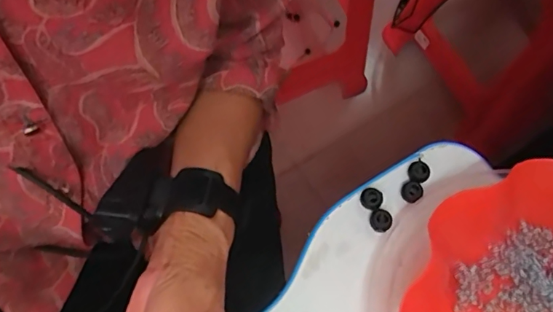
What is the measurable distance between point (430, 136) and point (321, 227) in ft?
2.736

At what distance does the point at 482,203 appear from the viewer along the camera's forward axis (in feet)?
1.140

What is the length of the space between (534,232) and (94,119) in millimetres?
342

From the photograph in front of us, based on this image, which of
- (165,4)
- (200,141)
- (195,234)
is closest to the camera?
(165,4)

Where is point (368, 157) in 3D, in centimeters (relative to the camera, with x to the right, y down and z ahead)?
(23.9, 0.5, 126.2)

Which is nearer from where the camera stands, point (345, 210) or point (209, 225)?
point (209, 225)

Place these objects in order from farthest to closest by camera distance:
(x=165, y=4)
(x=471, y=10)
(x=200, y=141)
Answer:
1. (x=471, y=10)
2. (x=200, y=141)
3. (x=165, y=4)

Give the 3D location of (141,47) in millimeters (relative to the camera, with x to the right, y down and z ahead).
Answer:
(-77, -62, 279)

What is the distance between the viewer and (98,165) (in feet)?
1.259

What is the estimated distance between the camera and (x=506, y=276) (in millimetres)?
373

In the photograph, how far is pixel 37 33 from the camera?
252 mm

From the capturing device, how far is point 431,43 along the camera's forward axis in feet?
3.485

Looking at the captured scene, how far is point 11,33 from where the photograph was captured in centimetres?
25.1

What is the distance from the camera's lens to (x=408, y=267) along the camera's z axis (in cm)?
38.2

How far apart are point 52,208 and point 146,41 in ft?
0.618

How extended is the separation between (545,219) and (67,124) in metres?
0.358

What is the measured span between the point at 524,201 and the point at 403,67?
893mm

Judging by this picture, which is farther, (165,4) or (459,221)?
(459,221)

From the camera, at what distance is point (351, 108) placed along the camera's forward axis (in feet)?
4.267

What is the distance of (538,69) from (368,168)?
0.462 m

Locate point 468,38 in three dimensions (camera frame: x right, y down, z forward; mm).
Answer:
(523, -321, 1328)

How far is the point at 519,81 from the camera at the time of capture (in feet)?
3.999

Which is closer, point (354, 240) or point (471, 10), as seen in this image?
point (354, 240)
